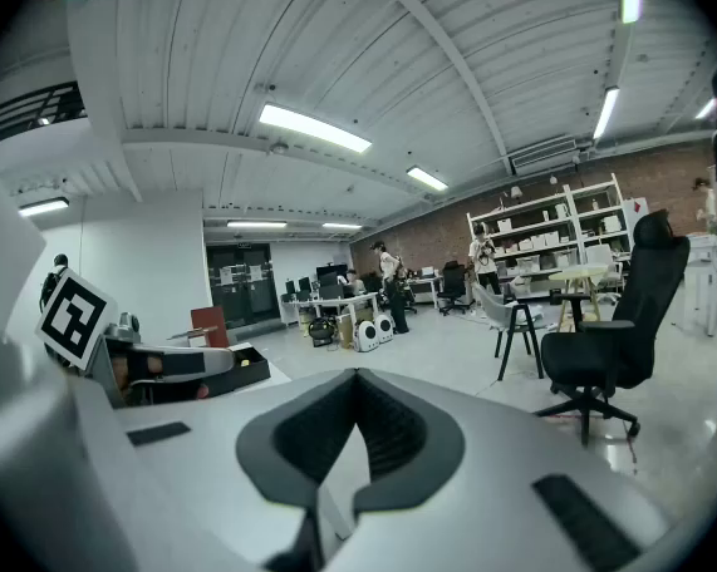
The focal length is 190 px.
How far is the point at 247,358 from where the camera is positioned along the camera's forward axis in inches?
27.87

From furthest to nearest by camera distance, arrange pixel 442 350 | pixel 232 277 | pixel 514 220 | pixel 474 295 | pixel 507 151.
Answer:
pixel 232 277 > pixel 474 295 > pixel 514 220 > pixel 507 151 > pixel 442 350

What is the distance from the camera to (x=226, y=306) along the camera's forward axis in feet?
15.258

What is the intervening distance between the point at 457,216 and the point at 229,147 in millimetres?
4884

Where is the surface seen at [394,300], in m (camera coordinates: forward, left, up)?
(3.279, -0.638, -0.255)

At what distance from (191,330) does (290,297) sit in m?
3.255

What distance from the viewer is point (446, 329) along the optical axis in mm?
2946

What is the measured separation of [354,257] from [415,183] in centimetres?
312.6

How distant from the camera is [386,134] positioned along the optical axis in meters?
2.214

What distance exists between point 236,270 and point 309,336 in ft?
9.813

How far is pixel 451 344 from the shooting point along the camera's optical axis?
7.620ft

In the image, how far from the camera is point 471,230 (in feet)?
11.883

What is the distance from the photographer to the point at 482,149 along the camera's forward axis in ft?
8.477

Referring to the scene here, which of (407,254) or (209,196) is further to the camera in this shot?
(407,254)

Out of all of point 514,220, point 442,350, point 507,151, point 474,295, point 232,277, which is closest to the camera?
point 442,350

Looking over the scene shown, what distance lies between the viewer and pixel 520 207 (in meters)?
2.771

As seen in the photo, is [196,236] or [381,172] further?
[381,172]

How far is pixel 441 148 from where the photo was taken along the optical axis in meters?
2.592

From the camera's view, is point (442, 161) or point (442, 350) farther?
point (442, 161)

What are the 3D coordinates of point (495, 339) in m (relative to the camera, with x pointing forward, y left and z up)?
(2.094, -1.756, -0.699)

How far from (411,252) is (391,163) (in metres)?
2.994

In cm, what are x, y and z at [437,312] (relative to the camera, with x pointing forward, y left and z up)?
(416.7, -181.9, -63.0)

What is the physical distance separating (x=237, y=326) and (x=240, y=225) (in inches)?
116.97
